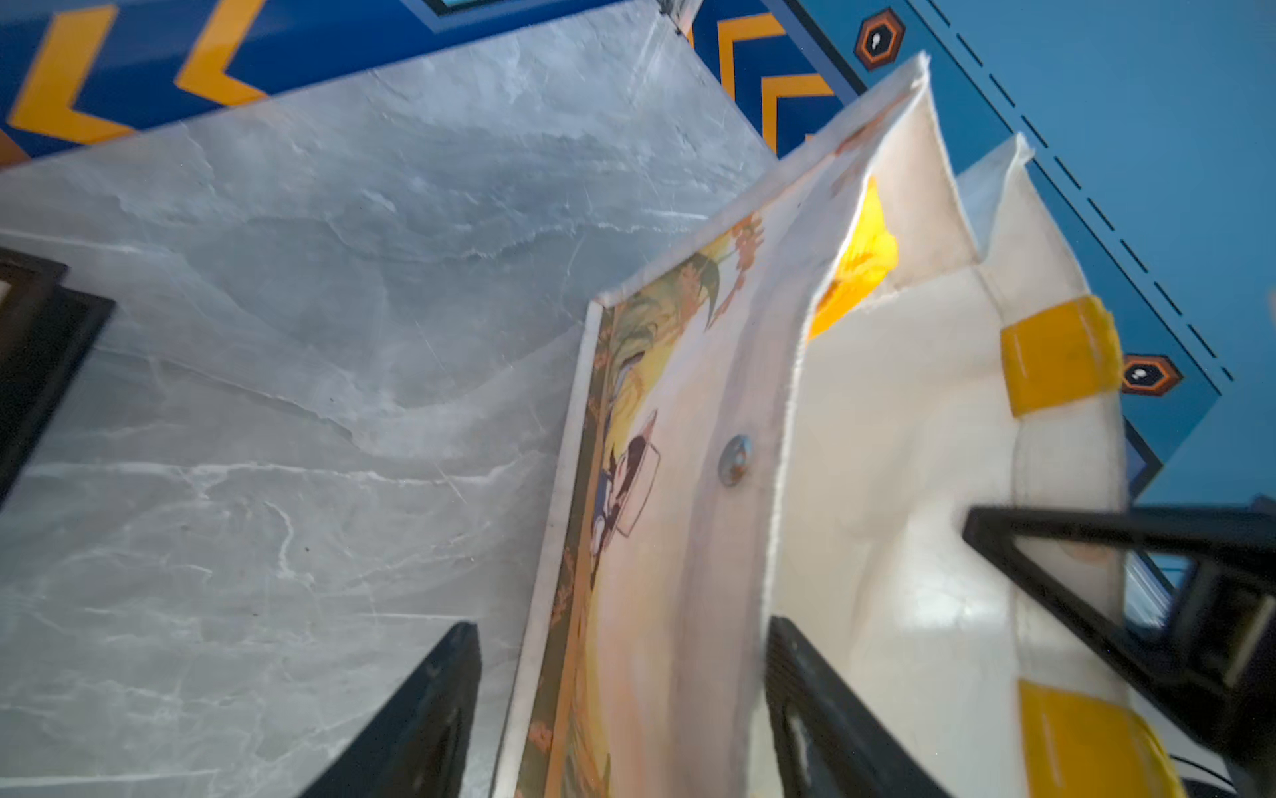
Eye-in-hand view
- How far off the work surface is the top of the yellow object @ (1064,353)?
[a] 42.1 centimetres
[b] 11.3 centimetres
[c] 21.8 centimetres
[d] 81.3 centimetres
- c
